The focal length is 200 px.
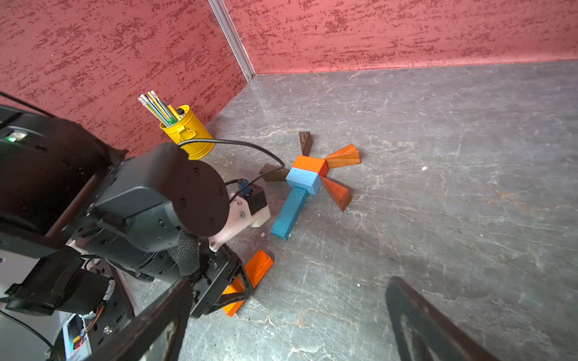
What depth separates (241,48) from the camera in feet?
2.653

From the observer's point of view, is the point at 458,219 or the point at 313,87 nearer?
the point at 458,219

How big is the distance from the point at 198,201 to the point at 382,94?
47.5 centimetres

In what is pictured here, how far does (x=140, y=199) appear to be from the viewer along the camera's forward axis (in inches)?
5.17

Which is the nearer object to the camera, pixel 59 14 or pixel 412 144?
pixel 412 144

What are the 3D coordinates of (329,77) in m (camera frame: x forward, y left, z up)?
(0.603, -0.131, 0.274)

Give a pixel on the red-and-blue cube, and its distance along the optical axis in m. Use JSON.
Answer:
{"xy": [308, 175], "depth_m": 0.368}

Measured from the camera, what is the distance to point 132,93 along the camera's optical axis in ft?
1.973

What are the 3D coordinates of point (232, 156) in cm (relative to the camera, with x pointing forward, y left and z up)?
(54.0, 14.0, 5.0)

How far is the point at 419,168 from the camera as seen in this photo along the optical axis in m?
0.328

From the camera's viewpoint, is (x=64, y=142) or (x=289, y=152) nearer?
(x=64, y=142)

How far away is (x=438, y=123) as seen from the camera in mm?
365

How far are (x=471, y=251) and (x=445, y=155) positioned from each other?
0.146 meters

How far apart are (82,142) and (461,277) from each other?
38.9cm

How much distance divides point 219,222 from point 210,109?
739 millimetres

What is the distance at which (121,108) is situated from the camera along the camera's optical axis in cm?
59.1

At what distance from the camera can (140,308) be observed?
0.359m

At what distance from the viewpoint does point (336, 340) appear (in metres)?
0.236
